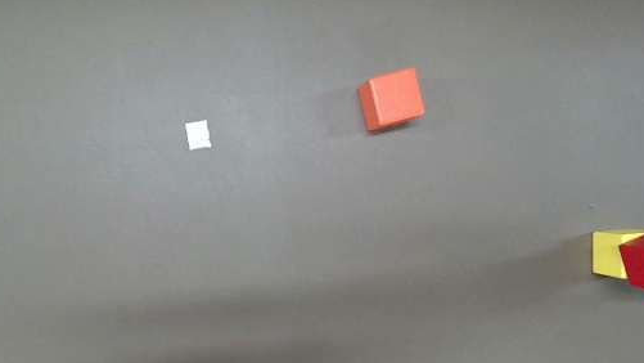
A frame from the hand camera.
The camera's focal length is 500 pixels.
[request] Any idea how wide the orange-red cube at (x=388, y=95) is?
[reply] Measured across, the orange-red cube at (x=388, y=95) comes to 0.064 metres.
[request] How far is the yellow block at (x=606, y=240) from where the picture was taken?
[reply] Judging by eye, the yellow block at (x=606, y=240) is 0.568 metres from the camera.
